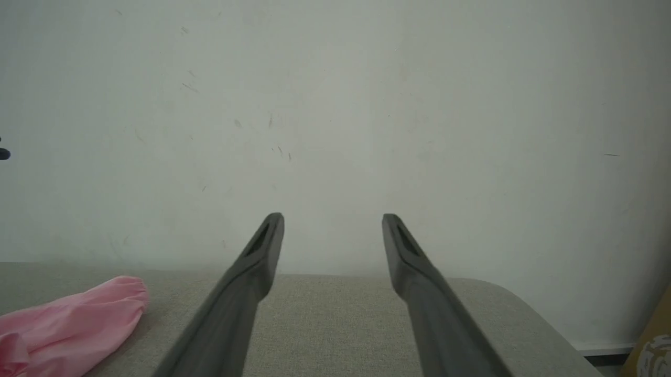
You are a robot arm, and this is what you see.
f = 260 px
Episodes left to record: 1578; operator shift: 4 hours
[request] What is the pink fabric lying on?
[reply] The grey surface
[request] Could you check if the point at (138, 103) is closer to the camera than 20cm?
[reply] No.
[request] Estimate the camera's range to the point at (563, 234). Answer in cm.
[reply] 56.1
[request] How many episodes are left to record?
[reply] There are 1578 episodes left to record.
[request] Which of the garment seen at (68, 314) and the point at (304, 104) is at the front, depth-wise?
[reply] garment seen at (68, 314)
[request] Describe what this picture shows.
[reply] Two dark gripper fingers point over a grey surface with pink fabric at its left, in front of a pale, scuffed wall, with part of a brown object at the right edge.
